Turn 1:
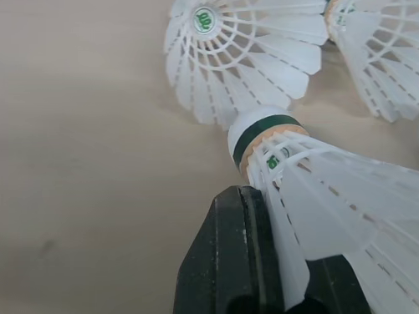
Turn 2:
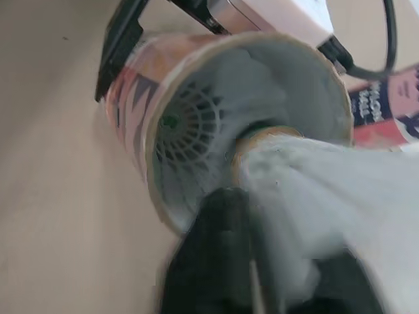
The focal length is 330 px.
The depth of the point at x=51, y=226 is 18 centimetres.
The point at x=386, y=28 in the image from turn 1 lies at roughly 13 centimetres from the camera.
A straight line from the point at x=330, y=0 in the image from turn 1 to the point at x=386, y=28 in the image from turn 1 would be 3 centimetres long.
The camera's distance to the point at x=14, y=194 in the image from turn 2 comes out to 17 centimetres.
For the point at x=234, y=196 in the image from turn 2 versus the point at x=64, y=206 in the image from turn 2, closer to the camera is the point at x=234, y=196 in the image from turn 2.
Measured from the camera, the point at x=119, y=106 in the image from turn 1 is 14 centimetres away.
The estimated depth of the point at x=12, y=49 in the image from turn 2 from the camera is 19 centimetres.
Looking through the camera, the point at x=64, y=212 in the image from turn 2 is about 18 centimetres away.
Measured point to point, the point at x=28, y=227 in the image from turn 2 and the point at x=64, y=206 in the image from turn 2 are 2 centimetres apart.
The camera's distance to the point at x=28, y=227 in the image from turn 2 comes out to 17 centimetres.
